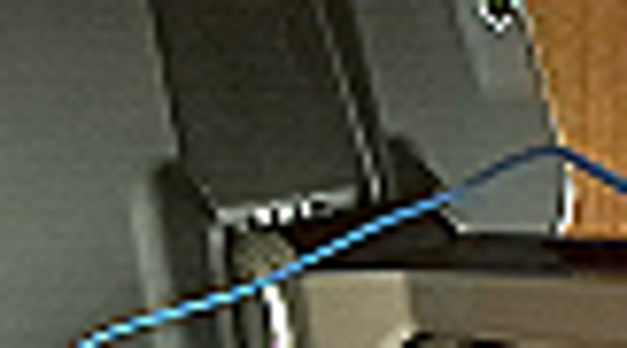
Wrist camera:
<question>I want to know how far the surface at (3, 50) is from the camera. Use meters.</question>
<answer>0.463 meters</answer>
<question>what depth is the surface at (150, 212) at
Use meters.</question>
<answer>0.482 meters</answer>
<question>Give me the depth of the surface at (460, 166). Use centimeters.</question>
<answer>65.0 centimeters</answer>
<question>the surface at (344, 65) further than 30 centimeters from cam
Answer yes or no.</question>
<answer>Yes</answer>
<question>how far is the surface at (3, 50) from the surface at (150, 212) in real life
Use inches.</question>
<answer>5.7 inches</answer>
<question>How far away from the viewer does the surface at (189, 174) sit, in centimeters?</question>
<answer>51.7 centimeters</answer>
